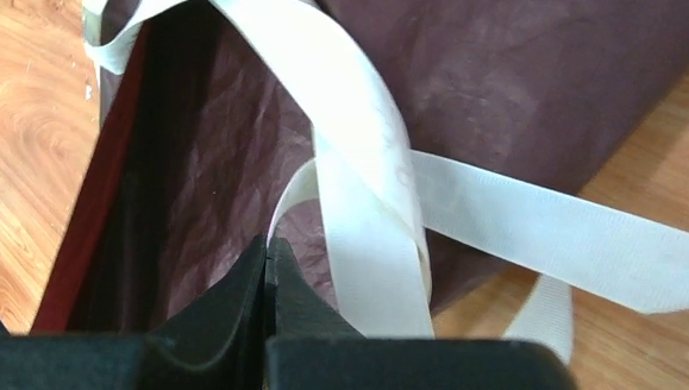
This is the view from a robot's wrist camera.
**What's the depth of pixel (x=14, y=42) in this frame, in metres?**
0.389 metres

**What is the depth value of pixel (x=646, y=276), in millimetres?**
153 millimetres

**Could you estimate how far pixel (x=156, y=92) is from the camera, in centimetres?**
23.0 centimetres

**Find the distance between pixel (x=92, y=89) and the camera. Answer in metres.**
0.330 metres

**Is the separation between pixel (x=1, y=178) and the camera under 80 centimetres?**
yes

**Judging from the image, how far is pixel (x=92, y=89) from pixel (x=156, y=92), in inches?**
5.2 inches

